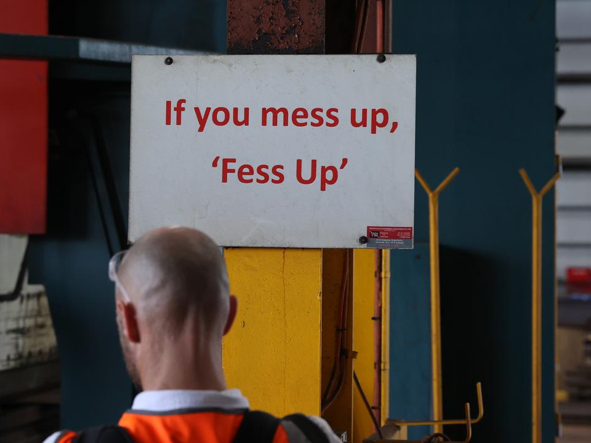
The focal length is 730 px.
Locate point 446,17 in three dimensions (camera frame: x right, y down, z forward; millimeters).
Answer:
(960, -1302, 4661)

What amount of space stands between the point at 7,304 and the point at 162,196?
301cm

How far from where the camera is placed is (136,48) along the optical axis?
3.45 meters

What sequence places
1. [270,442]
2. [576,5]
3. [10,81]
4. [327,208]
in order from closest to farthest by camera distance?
[270,442] < [327,208] < [10,81] < [576,5]

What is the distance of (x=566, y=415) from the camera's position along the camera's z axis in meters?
8.99

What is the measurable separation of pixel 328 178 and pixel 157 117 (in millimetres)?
450

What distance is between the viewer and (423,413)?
14.8ft

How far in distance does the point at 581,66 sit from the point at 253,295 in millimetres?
14701

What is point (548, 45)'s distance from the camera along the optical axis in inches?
180

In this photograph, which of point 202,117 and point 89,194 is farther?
point 89,194

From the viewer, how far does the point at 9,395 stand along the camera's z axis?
14.8 ft

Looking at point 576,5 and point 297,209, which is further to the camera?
point 576,5

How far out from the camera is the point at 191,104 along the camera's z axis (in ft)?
5.96

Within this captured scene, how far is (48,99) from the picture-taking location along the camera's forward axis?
3673 millimetres

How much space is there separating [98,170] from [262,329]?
2.20m

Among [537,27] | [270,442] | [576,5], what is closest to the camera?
[270,442]

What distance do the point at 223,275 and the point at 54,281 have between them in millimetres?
2905

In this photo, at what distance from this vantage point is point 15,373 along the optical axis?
4.52 m

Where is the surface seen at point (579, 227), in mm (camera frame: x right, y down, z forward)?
(5761, 119, 14750)

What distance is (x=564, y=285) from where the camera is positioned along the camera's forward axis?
1431cm

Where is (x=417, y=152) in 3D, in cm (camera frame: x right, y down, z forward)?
(77, -43, 461)

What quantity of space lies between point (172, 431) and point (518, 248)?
378cm
